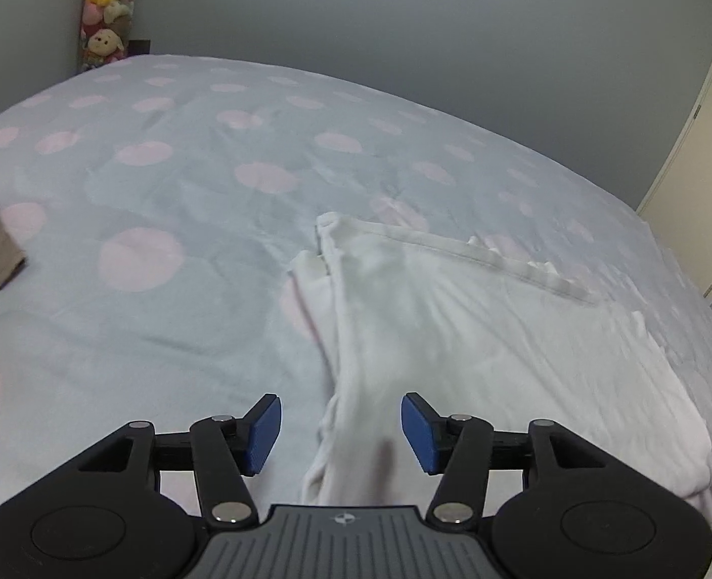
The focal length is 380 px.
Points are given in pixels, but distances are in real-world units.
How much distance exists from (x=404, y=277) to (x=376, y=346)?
0.094m

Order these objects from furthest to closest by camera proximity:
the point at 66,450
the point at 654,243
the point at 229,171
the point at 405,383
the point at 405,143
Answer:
1. the point at 654,243
2. the point at 405,143
3. the point at 229,171
4. the point at 405,383
5. the point at 66,450

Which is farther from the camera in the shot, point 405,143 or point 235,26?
point 235,26

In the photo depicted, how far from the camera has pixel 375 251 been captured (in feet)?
1.101

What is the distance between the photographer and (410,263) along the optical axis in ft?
1.122

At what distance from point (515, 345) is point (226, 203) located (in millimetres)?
293

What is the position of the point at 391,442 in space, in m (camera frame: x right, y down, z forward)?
(0.021, 0.086, 0.199)

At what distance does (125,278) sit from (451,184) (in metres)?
0.458

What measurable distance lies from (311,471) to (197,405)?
0.244ft

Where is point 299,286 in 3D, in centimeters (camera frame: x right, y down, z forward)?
(-4.3, -0.2, 28.4)

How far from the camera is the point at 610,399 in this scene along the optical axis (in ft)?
0.970

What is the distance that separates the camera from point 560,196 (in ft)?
2.400

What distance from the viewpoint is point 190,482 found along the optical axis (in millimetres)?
156

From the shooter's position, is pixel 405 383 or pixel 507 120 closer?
pixel 405 383

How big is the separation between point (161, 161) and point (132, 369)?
26.9 centimetres

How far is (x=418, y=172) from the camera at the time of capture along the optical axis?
532 millimetres

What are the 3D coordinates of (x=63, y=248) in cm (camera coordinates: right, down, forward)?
(-23.8, -3.8, 23.8)

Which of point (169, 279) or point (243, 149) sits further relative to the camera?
point (243, 149)

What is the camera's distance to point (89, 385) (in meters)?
0.175

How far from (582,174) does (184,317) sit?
7.229ft

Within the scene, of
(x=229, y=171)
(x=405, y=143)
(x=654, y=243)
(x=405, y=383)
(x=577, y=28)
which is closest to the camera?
(x=405, y=383)

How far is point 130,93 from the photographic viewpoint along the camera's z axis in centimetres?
51.4

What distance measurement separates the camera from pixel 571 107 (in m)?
1.551
